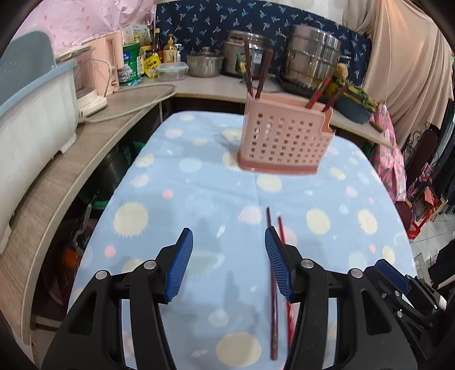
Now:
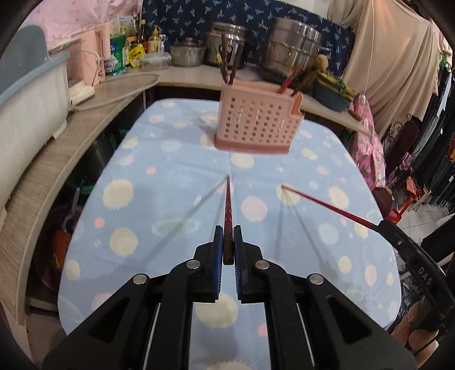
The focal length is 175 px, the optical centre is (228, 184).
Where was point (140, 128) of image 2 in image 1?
[156, 143]
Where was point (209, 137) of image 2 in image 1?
[232, 156]
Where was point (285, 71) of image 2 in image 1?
[305, 81]
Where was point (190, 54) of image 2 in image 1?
[207, 64]
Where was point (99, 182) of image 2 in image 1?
[110, 204]
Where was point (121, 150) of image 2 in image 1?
[135, 169]
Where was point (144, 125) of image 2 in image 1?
[161, 141]
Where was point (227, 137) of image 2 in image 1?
[253, 157]
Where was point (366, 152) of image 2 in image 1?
[388, 165]
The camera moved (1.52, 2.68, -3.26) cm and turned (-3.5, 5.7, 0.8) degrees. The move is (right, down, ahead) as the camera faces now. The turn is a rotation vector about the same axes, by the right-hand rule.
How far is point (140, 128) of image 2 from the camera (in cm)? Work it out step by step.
In image 1: (156, 143)
Lens distortion: too large to triangulate
Estimated depth: about 39.0 cm
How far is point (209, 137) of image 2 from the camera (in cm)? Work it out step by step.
In image 1: (232, 156)
Lens distortion: small
With the camera's turn undone = (232, 156) rotated by (3.5, -5.7, -0.8) degrees = (214, 145)
Shift in y = 145 - 137 = 8 px, too small to triangulate
Estimated depth: about 40.4 cm
